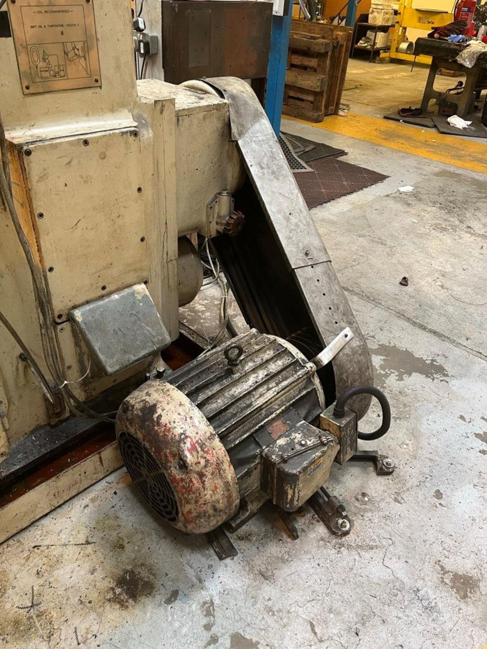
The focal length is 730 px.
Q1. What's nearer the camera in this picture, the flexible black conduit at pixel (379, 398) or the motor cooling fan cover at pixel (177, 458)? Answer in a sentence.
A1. Of the two, the flexible black conduit at pixel (379, 398) and the motor cooling fan cover at pixel (177, 458), the one nearest the camera is the motor cooling fan cover.

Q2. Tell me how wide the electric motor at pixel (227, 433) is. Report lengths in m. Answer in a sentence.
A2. From the image, the width of the electric motor at pixel (227, 433) is estimated at 0.34 m.

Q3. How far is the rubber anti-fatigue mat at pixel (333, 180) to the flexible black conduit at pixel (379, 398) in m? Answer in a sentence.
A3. The rubber anti-fatigue mat at pixel (333, 180) and the flexible black conduit at pixel (379, 398) sit about 2.00 m from each other.

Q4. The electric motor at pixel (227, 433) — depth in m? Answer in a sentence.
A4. By my estimate, the electric motor at pixel (227, 433) is 1.42 m from the camera.

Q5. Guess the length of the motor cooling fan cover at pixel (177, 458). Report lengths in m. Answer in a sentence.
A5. The true length of the motor cooling fan cover at pixel (177, 458), not its pixel size, is 0.30 m.

